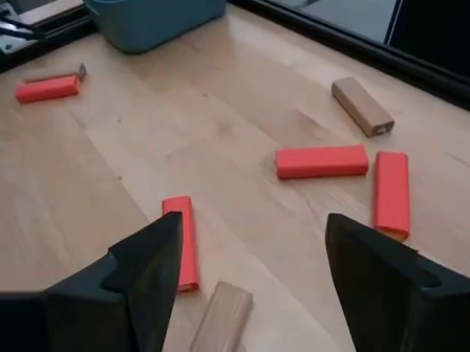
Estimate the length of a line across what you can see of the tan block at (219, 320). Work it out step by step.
Actual size ≈ 2.7 cm
Endpoints: (203, 315), (244, 329)
Apparent size = √((244 − 203)² + (329 − 315)²) = 43 px
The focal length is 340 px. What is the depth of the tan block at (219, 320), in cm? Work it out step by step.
Distance = focal length × actual size / apparent size = 340 × 2.7 / 43 = 21.3 cm
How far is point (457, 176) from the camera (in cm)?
27.7
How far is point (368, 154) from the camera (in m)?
0.304
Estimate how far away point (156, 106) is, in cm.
38.8
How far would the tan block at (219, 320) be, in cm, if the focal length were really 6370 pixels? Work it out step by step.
Distance = focal length × actual size / apparent size = 6370 × 2.7 / 43 = 400.0 cm
